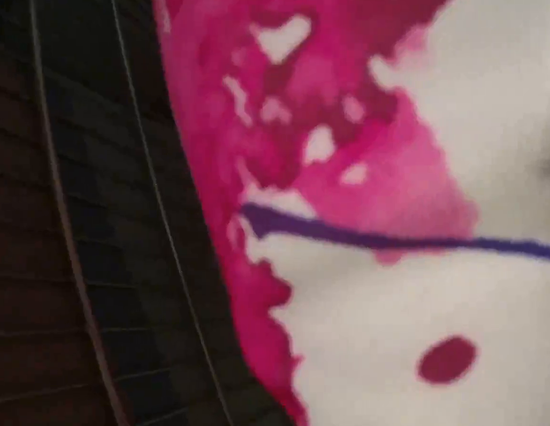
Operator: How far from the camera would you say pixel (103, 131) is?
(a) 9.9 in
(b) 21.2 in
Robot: (a)
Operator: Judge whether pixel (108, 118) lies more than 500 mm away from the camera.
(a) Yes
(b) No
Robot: (b)
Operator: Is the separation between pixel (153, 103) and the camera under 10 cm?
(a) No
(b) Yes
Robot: (a)
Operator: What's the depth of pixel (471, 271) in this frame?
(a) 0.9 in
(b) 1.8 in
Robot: (b)
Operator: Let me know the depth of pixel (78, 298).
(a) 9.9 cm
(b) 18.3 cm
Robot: (b)
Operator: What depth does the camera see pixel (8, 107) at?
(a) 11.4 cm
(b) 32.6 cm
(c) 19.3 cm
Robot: (c)
